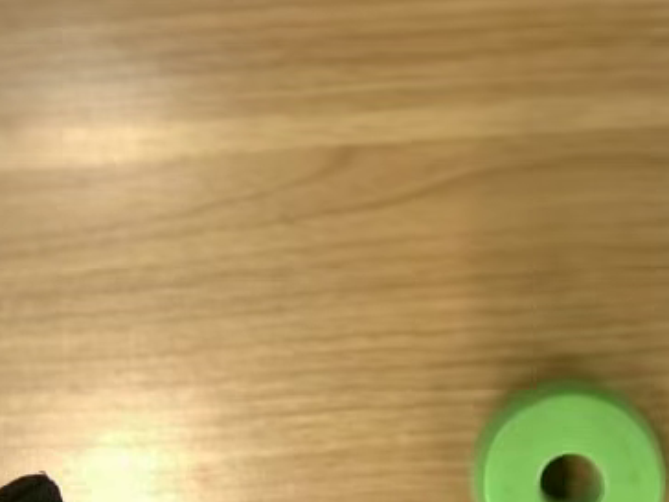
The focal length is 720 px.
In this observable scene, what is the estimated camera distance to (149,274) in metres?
0.228

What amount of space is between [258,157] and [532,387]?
10.9 centimetres

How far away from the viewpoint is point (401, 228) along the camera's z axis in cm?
21.6

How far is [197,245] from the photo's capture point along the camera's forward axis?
226 mm

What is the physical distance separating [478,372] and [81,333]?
0.404 feet

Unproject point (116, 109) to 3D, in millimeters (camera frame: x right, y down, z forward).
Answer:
(-68, -45, 233)

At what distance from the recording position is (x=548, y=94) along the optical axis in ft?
0.693

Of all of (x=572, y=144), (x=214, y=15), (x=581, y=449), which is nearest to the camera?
(x=581, y=449)

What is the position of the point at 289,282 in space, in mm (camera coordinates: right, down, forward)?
(-13, 10, 220)

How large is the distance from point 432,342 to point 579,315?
0.146ft

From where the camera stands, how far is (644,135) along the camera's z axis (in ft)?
0.676

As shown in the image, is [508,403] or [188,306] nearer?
[508,403]

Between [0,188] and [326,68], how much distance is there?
4.35 inches

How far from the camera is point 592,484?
18.9cm

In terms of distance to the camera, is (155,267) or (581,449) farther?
(155,267)

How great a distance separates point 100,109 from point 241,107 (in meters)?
0.046

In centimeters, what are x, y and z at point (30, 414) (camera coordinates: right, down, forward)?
(-9.4, 5.1, 23.1)

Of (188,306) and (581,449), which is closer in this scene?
(581,449)

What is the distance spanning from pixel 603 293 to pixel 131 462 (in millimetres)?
152

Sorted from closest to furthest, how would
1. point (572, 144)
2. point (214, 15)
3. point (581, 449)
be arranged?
point (581, 449)
point (572, 144)
point (214, 15)

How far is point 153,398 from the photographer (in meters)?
0.225

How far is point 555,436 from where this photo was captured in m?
0.186

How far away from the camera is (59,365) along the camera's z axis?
0.756 ft
